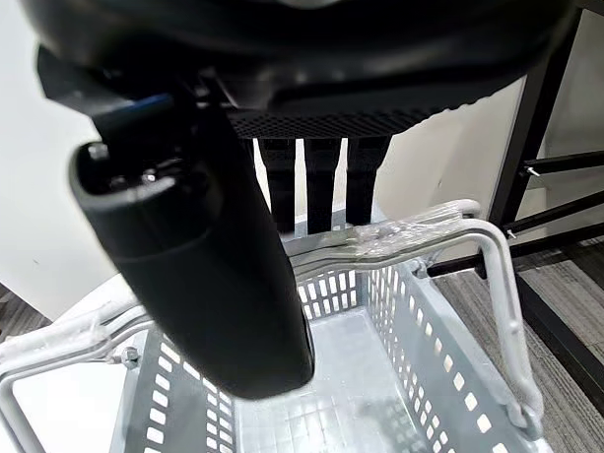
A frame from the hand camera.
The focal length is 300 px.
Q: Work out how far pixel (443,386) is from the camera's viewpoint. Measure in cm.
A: Approximately 25.7 cm.
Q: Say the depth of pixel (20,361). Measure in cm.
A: Approximately 13.6 cm.
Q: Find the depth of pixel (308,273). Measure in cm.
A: Approximately 13.3 cm.
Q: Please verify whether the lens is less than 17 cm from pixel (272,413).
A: No.
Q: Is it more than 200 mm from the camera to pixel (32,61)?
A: Yes.
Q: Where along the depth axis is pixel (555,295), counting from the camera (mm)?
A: Approximately 817 mm.
